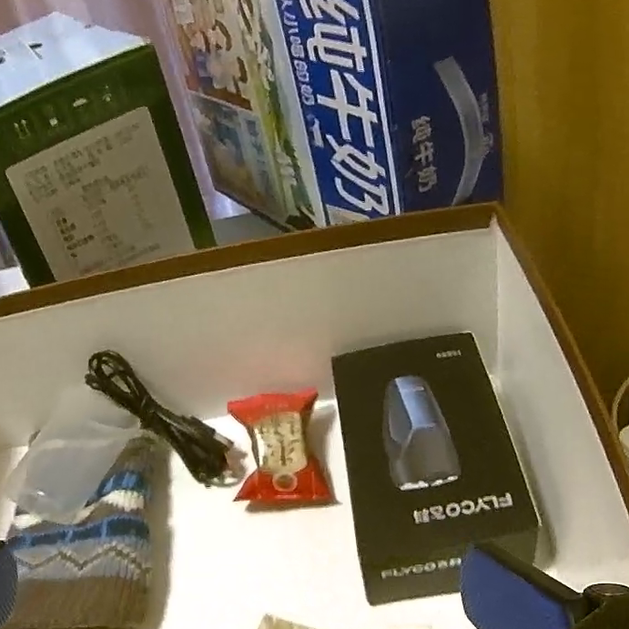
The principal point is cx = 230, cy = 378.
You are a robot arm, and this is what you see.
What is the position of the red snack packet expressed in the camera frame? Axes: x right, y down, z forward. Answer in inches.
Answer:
(1.0, 1.8, 13.7)
